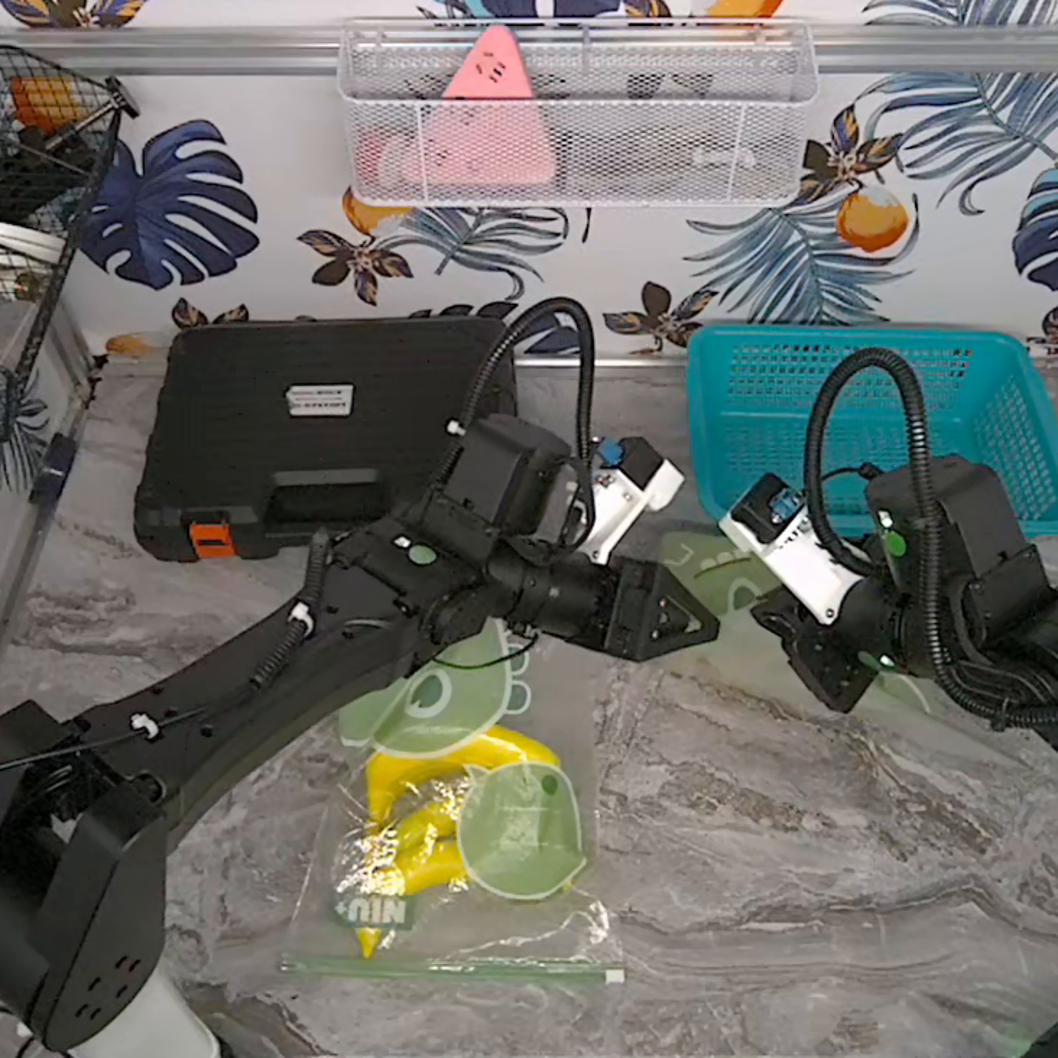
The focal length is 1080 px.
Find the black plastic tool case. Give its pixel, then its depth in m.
(291, 432), 1.126 m
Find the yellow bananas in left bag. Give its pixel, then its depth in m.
(414, 837), 0.874 m
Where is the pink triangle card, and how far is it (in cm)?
(486, 129), 92.9 cm
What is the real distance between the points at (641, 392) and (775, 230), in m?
0.228
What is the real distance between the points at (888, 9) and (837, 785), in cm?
67.6
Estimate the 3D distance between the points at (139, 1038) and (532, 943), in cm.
34.0
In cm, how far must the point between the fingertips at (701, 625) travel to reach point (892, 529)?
22.2
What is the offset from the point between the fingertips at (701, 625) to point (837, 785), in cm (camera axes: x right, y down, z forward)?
14.2, 15.9, 16.1
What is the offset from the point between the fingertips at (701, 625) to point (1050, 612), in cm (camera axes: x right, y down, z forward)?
13.8, -3.7, -23.3
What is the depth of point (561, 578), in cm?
69.7
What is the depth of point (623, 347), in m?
1.281
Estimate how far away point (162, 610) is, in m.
1.044
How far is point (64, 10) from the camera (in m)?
0.949
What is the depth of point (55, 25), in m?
0.952
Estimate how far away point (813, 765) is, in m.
0.936
